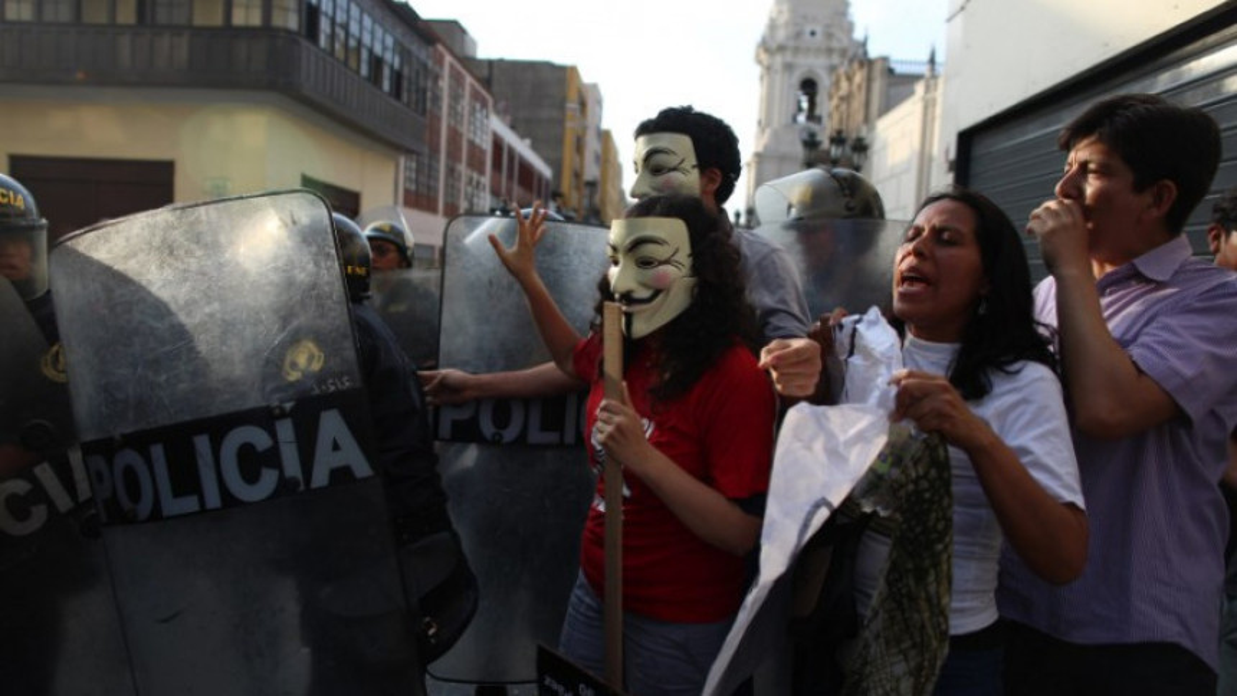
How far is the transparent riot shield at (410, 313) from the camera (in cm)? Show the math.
Opposite edges: (416, 268), (417, 369)
Physical size ≈ 39.5 cm
Size in the image = √((417 − 416)² + (369 − 268)²) = 101 px
Focal length ≈ 920 px
Distance = focal length × physical size / size in the image = 920 × 39.5 / 101 = 359.8 cm
